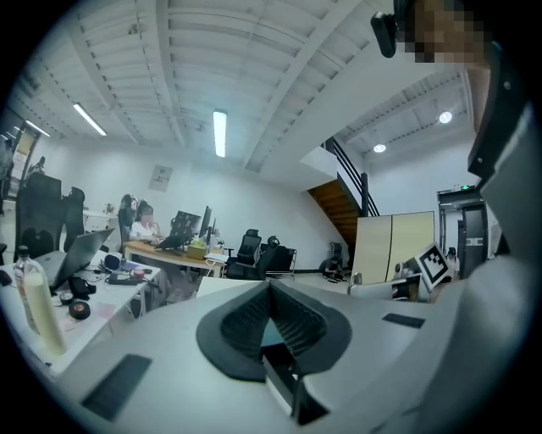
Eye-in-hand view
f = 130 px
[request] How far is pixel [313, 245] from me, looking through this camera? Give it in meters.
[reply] 4.686
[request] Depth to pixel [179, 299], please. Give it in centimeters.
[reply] 114.6
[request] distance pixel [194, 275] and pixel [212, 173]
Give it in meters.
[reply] 2.664
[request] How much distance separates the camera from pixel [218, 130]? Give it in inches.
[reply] 73.2
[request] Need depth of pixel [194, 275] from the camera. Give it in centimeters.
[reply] 241.1
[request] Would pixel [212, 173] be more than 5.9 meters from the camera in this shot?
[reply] No.
